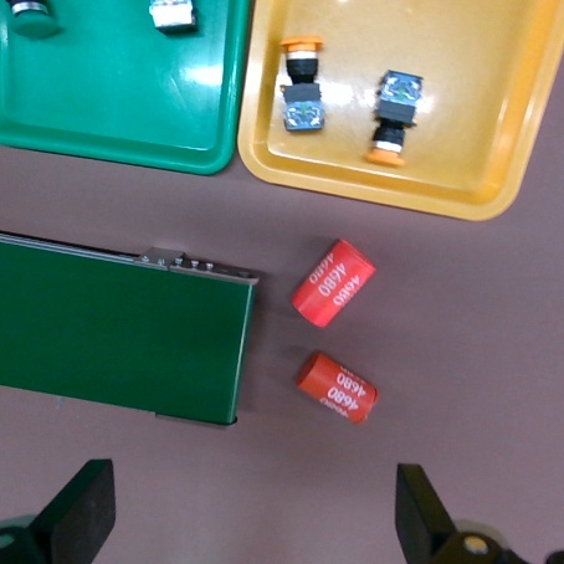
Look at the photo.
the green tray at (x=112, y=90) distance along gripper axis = 325 mm.
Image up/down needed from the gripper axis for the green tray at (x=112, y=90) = Up.
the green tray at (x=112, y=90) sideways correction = Left by 158 mm.
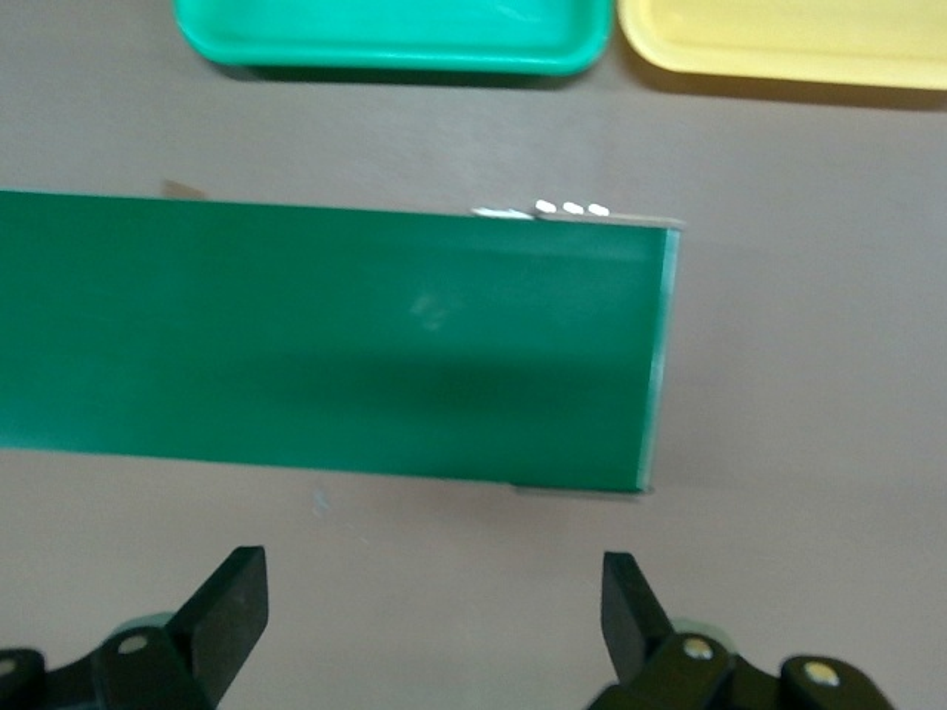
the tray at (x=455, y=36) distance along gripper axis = 214 mm.
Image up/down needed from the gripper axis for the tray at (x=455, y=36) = Up.
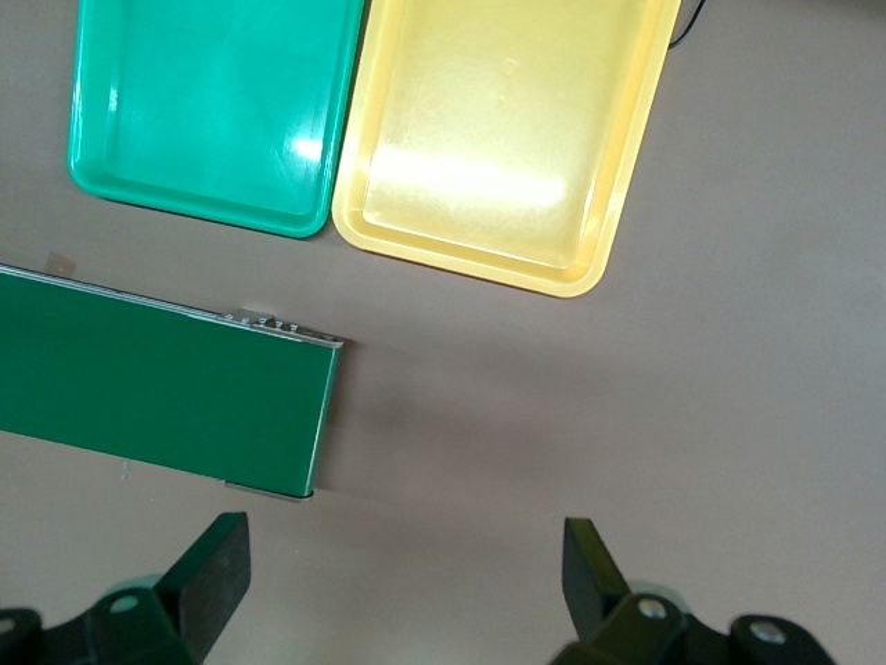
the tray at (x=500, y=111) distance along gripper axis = 375 mm.
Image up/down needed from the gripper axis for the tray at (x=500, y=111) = Up.
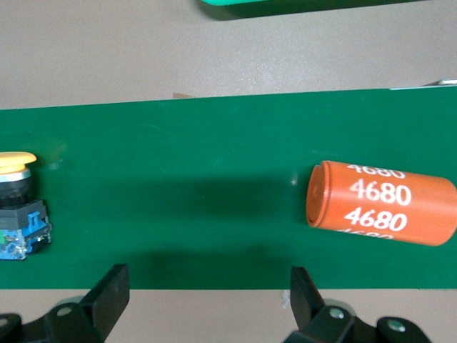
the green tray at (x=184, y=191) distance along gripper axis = 52 mm.
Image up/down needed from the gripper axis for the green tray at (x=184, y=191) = Up.
